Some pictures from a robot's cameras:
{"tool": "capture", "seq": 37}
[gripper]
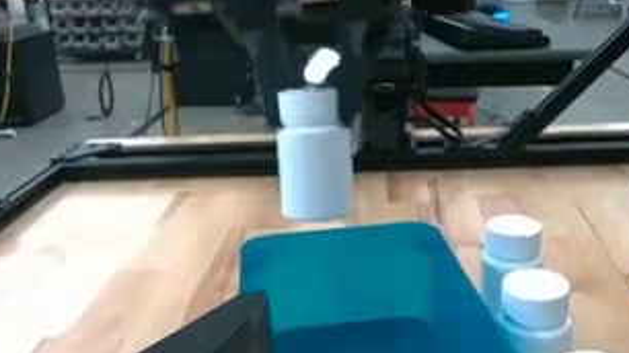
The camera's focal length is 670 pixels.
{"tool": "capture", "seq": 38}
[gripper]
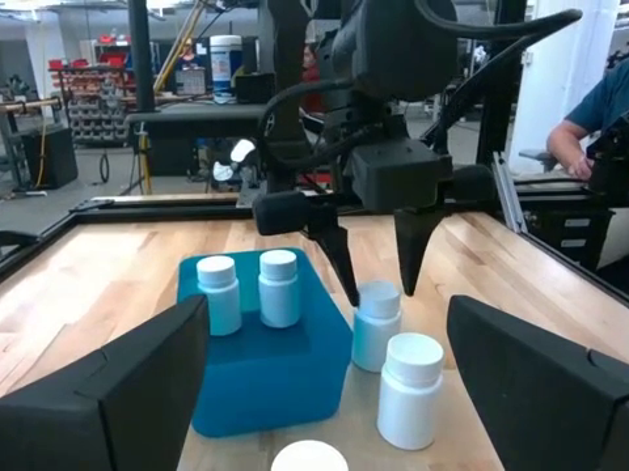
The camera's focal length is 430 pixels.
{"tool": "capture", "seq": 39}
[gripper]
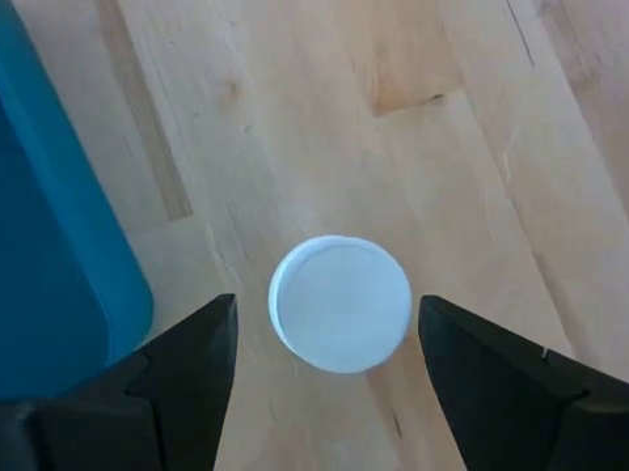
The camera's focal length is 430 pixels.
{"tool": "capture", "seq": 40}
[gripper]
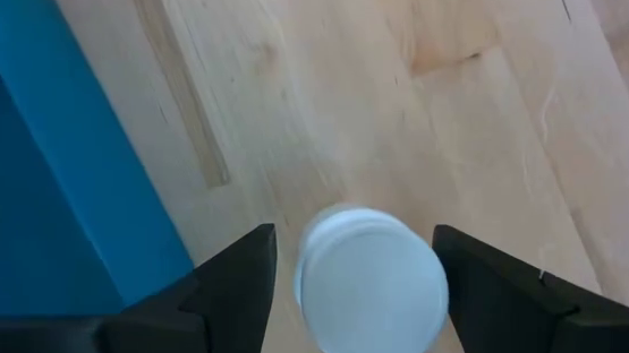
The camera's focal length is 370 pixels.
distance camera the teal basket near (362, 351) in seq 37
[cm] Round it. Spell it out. Forty-three centimetres.
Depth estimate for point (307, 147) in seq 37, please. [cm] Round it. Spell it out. Thirty-three centimetres.
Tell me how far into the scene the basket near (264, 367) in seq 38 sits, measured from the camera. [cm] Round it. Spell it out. Twenty-eight centimetres.
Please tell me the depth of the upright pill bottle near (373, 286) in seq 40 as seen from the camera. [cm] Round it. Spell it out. Eight centimetres.
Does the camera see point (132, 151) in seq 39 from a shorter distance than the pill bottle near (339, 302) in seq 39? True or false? False.
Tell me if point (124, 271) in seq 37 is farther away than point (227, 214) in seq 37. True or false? False.
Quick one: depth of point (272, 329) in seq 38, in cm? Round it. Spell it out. Forty-two centimetres.
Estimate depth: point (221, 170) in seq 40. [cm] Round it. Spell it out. Sixteen centimetres.
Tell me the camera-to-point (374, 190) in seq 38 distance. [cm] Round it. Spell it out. Twenty-seven centimetres.
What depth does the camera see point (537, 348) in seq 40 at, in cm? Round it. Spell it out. Six centimetres.
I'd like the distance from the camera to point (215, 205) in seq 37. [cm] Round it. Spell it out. Seventy centimetres.
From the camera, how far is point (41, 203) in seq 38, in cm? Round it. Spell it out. Three hundred thirty-eight centimetres.
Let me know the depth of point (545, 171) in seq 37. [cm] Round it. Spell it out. Seventy-four centimetres.
